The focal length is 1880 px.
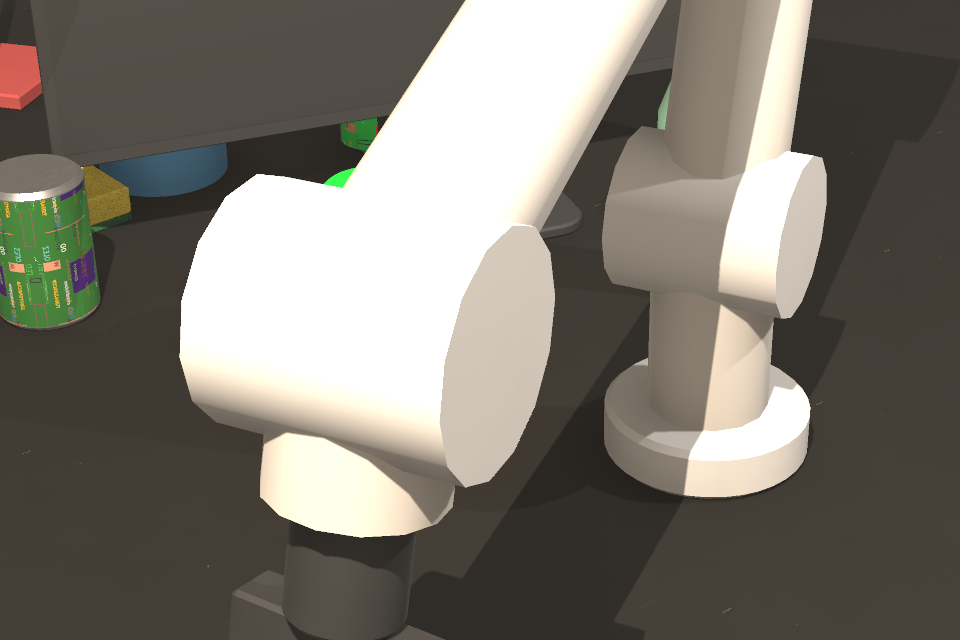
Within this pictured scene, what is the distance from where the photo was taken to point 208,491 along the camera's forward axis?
118.5cm

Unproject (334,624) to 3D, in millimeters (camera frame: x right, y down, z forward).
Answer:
(-57, 119, 733)

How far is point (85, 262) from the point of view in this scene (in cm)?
136.0

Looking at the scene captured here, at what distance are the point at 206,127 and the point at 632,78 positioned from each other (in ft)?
1.622

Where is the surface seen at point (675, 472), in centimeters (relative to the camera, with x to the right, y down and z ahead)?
(12.0, 9.4, 116.0)

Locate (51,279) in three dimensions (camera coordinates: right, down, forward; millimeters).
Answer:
(-306, -29, 1344)

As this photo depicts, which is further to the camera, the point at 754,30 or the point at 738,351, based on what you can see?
the point at 738,351

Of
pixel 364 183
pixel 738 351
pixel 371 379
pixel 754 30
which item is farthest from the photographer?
pixel 738 351

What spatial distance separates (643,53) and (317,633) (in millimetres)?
879

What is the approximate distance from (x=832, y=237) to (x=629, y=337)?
0.226m

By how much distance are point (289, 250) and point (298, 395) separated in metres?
0.053

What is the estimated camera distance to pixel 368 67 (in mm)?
1441

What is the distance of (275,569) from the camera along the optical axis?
1114mm

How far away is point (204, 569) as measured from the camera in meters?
1.115

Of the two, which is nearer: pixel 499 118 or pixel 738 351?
pixel 499 118

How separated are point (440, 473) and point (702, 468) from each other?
1.621 ft

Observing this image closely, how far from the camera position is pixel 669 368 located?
1163 mm

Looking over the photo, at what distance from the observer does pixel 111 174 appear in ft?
5.123

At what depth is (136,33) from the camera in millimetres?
1362

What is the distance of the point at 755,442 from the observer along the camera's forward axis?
3.803ft

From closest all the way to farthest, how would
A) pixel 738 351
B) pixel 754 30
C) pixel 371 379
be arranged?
pixel 371 379
pixel 754 30
pixel 738 351

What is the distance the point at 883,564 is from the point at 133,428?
49.4cm
